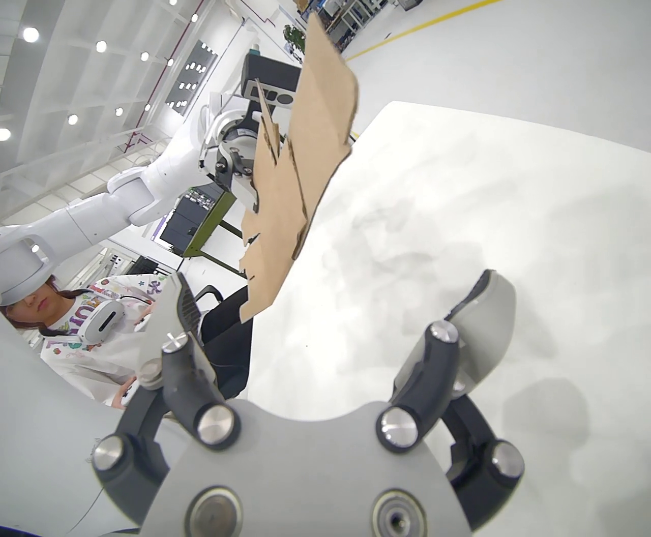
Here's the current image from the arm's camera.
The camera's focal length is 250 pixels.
Along the viewing direction, how far away is the spot at x=432, y=153? Reply in plain English.
=> It's roughly 0.363 m from the lens.
Find the depth of the spot at x=450, y=126. Reply in plain English.
=> Around 0.357 m.
which of the spot at x=180, y=378 and the spot at x=453, y=72 does the camera see from farther away
Reply in plain English.
=> The more distant is the spot at x=453, y=72.
